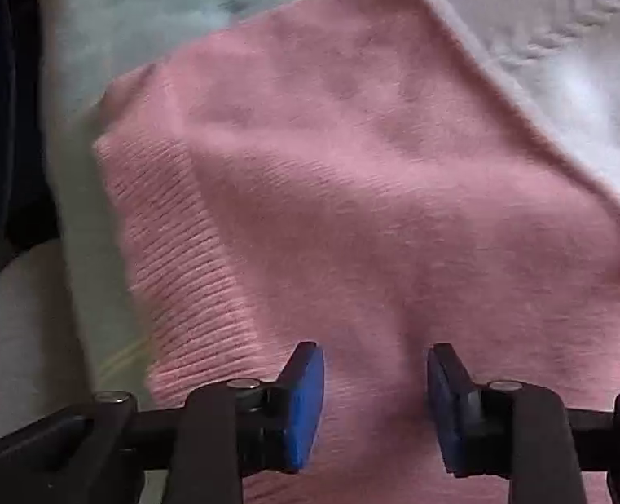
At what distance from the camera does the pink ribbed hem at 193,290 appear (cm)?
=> approx. 21.0 cm
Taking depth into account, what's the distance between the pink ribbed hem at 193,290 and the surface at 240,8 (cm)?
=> approx. 19.7 cm
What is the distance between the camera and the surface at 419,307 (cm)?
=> approx. 18.4 cm
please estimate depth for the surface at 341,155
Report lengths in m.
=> approx. 0.228 m
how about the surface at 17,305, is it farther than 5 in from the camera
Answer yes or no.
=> yes
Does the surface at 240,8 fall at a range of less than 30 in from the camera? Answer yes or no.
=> yes
